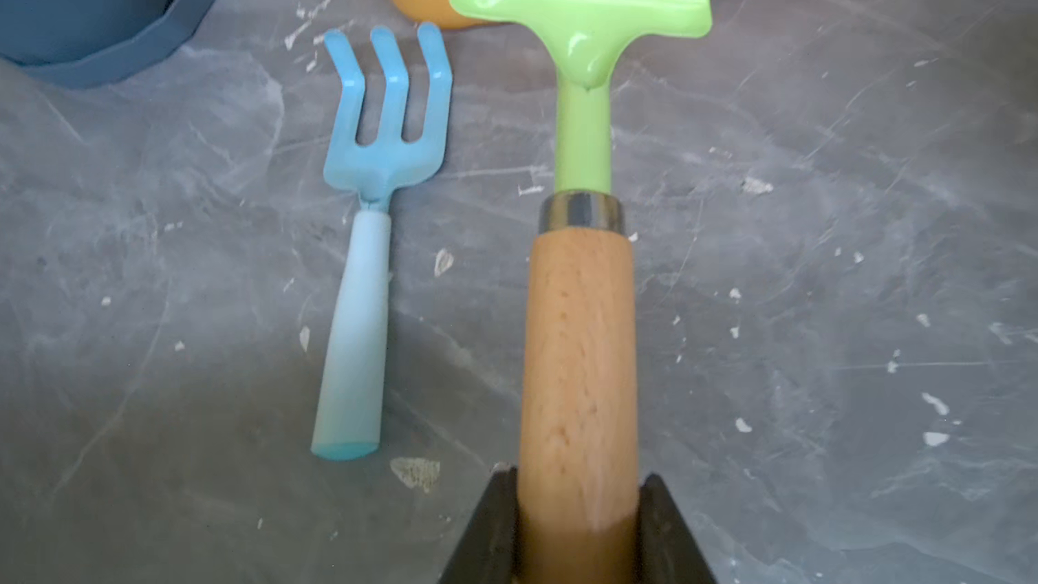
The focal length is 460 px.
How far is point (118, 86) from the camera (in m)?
0.284
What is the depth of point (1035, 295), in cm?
21.7
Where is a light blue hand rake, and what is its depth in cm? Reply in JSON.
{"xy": [397, 162], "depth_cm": 24.9}
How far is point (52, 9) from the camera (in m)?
0.245
